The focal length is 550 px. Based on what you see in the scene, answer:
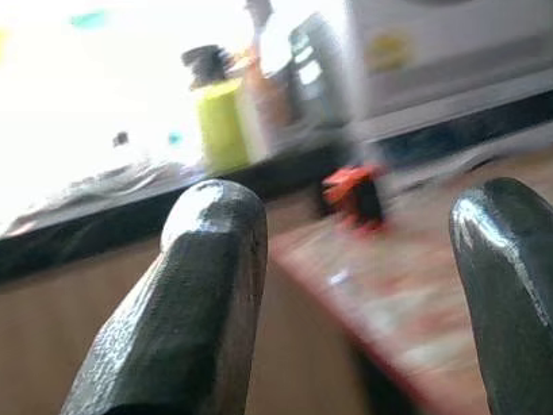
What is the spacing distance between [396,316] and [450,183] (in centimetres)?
52.1

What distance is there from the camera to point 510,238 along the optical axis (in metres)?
0.080

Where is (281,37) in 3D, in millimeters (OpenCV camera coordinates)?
(14, -397, 1270)

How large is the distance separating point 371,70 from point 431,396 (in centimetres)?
88.6

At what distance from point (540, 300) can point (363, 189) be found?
2.392 feet

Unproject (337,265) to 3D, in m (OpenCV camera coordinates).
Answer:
(0.077, 0.072, 0.687)

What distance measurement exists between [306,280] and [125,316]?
24.14 inches

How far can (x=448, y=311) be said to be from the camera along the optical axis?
1.529 ft

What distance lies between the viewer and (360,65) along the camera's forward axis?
1.135 metres

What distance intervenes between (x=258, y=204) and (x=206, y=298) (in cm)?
3.9

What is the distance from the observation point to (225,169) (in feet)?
4.264

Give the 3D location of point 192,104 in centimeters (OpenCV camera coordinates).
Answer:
(-19.3, -24.1, 130.0)

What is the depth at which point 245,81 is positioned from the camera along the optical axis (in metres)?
1.242

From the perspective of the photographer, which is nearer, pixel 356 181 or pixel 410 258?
pixel 410 258

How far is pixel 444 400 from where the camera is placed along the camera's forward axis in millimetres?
351

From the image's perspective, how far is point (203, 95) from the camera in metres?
1.269

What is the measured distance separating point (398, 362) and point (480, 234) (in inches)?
13.72

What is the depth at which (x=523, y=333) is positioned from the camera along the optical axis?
71 mm

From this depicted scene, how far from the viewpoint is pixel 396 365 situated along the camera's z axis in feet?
1.373
